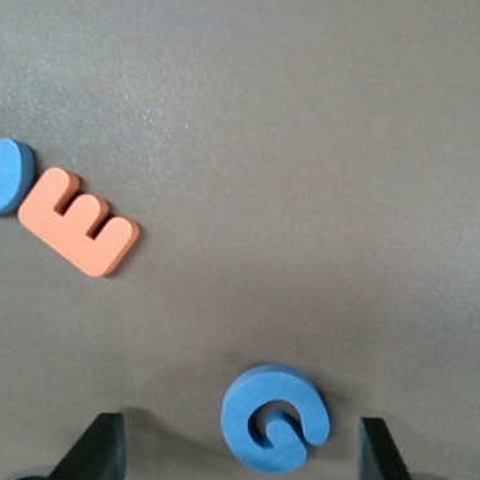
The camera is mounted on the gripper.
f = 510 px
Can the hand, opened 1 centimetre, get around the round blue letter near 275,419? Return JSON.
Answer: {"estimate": false}
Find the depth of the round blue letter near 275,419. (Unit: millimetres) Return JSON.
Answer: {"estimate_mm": 153}
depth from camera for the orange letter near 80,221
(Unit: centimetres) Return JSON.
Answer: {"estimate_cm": 14.7}
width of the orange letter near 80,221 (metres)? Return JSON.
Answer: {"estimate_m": 0.020}
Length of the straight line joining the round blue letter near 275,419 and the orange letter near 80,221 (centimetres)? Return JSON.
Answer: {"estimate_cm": 8.3}
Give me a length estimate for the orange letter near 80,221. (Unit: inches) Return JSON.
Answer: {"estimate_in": 1.3}
